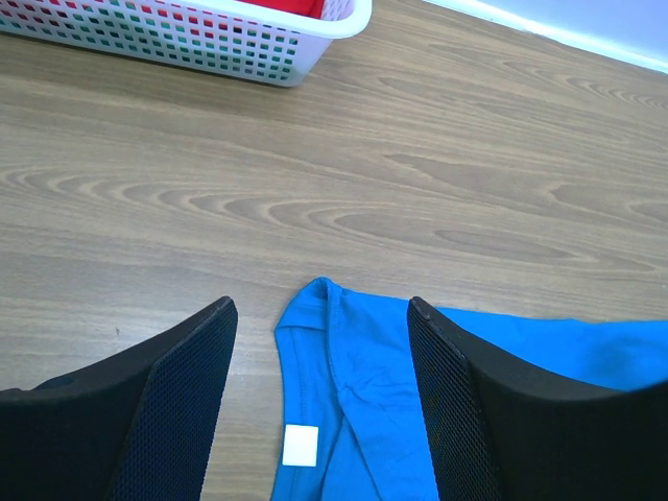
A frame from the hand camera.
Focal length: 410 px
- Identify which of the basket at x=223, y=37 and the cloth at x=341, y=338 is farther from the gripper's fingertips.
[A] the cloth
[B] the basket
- B
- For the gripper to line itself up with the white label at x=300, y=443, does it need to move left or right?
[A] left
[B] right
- A
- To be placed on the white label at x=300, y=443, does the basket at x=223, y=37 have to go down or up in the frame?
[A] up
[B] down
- B
